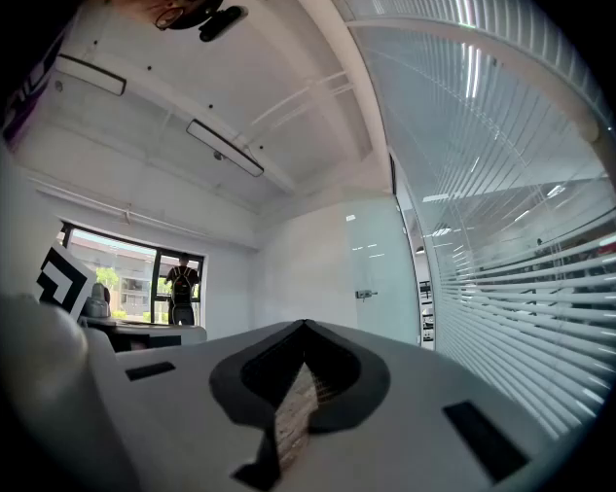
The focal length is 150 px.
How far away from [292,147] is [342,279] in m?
2.41

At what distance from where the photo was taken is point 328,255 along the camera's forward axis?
7.786 feet

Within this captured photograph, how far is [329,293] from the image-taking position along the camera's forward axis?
220.5cm

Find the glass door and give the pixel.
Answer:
(376, 265)

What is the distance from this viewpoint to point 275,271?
2.86 meters

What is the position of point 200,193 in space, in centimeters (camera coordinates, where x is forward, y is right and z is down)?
(246.4, -214.3, -107.1)

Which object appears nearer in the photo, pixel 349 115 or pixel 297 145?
pixel 349 115

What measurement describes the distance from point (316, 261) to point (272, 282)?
41.33 inches

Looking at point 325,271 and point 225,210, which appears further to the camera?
point 225,210

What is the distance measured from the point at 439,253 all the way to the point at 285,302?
8.019ft

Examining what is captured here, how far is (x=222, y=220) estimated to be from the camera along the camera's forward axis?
2801mm

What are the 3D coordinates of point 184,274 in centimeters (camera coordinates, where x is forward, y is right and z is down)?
(182.2, -188.5, 43.5)

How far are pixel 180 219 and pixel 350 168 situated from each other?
10.719 feet

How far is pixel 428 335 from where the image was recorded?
1.30 m

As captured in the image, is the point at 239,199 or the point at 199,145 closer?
the point at 199,145

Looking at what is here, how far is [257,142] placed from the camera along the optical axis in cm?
210.3

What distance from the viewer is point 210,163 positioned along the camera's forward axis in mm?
2215

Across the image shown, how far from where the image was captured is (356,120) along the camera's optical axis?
1896 mm
